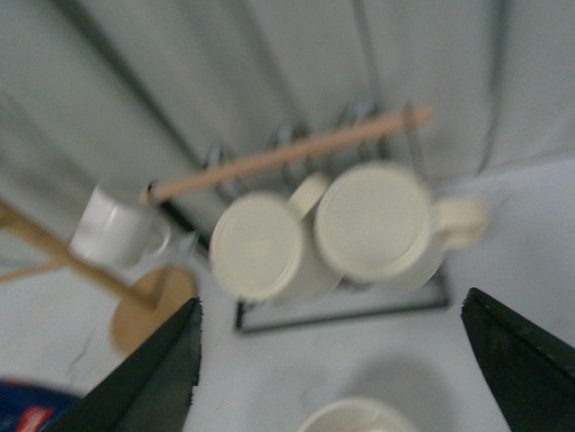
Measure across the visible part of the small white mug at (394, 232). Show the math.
Actual size ≈ 6.2 cm
Edge pixels: (375, 281), (417, 179)
Size in pixels = √((417 − 375)² + (281 − 179)²) = 110 px
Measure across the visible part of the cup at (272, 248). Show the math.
Actual size ≈ 7.0 cm
Edge pixels: (265, 192), (280, 299)
Size in pixels = √((280 − 265)² + (299 − 192)²) = 108 px
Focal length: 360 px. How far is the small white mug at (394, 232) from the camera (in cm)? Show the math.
Distance = focal length × actual size / size in pixels = 360 × 6.2 / 110 = 20.3 cm
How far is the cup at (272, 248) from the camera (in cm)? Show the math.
Distance = focal length × actual size / size in pixels = 360 × 7.0 / 108 = 23.3 cm
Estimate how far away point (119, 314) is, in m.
0.464
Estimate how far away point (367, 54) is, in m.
0.273
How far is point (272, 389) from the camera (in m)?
0.336
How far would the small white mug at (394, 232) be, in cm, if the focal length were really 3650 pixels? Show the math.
Distance = focal length × actual size / size in pixels = 3650 × 6.2 / 110 = 205.7 cm
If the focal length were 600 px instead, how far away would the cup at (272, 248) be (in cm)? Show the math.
Distance = focal length × actual size / size in pixels = 600 × 7.0 / 108 = 38.9 cm
